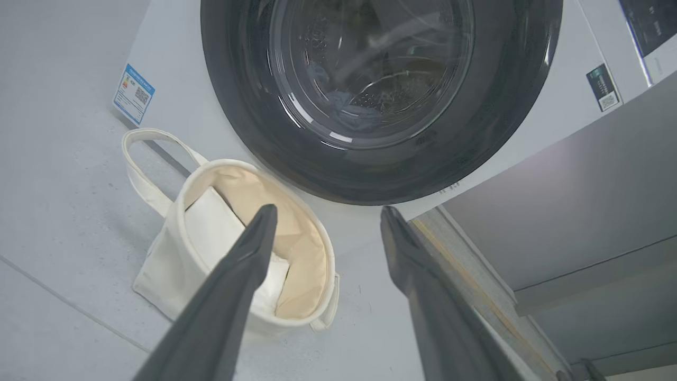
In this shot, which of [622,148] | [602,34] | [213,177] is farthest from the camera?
[622,148]

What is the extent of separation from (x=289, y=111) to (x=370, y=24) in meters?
0.191

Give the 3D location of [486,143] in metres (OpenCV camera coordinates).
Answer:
(0.222, -0.061, 0.381)

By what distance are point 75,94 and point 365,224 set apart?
700 mm

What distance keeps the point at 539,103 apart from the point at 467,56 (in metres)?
0.127

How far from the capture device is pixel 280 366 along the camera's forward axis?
552 millimetres

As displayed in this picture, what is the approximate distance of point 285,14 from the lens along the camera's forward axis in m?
0.400

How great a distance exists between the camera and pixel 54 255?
0.386 meters

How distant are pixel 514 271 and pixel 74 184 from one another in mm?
2139

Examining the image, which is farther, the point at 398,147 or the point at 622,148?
the point at 622,148

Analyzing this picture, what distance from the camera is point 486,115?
14.45 inches

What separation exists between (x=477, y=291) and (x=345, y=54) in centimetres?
147.4

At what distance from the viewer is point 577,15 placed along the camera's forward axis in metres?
0.306

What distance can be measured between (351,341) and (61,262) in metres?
0.670

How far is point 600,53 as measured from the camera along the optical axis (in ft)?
1.054

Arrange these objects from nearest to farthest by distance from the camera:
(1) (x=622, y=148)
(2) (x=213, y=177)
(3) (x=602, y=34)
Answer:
(3) (x=602, y=34) → (2) (x=213, y=177) → (1) (x=622, y=148)

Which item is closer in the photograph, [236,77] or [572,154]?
[236,77]

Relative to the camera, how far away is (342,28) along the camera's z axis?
41.7 centimetres

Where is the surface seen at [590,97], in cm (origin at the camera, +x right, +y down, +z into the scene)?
(35.8, -12.3, 35.0)

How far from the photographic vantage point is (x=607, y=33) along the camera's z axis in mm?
309

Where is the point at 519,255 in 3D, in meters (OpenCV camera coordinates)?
(1.149, 0.450, 1.608)

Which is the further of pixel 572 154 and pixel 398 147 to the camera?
pixel 572 154

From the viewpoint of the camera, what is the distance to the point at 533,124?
1.267ft
